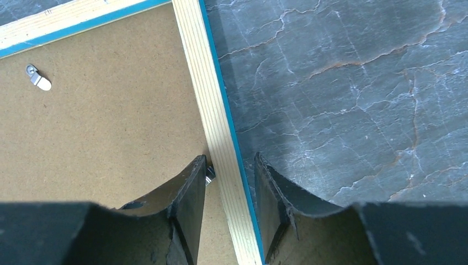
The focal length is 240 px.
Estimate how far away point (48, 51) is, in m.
0.16
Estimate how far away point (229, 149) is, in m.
0.15
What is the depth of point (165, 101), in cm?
15.5
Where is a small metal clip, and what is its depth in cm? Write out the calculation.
Pixel: (40, 81)
Opposite edges: (26, 67), (48, 89)
Size in pixels = sqrt((48 - 26)^2 + (89 - 67)^2) = 31 px
Real size: about 2.2 cm
Depth = focal length * real size / size in pixels = 240 * 2.2 / 31 = 17.0 cm
